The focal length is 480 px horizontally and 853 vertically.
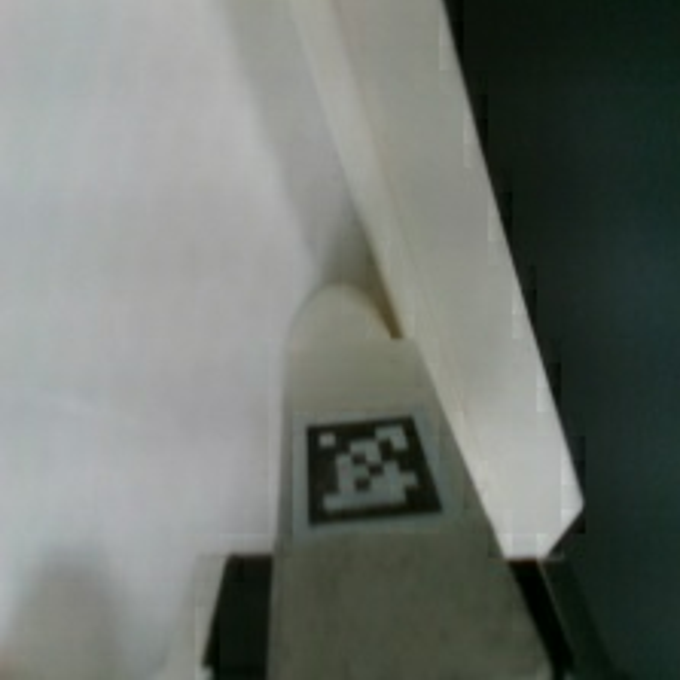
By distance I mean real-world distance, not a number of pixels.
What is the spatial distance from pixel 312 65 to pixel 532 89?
0.064 meters

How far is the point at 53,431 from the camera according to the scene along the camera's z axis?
13.5 centimetres

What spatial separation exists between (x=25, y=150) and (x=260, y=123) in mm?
59

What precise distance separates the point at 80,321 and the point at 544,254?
13.4 centimetres

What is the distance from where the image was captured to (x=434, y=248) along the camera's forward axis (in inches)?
4.50

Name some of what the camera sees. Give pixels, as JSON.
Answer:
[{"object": "leg", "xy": [367, 455]}]

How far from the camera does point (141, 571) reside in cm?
14.5

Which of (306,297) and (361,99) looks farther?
(306,297)

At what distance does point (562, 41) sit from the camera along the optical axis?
13.8 centimetres

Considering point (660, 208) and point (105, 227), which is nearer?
point (105, 227)

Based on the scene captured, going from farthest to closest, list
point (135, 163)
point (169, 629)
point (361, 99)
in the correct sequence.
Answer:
1. point (169, 629)
2. point (135, 163)
3. point (361, 99)

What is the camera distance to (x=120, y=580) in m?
0.144

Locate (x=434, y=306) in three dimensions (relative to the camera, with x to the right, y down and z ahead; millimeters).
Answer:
(23, -5, 117)

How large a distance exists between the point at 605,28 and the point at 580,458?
0.076m

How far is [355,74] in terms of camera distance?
0.348ft

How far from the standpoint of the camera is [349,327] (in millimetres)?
133

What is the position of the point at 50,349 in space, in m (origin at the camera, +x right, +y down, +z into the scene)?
(-0.078, 0.001, 0.132)

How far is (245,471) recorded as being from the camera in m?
0.144
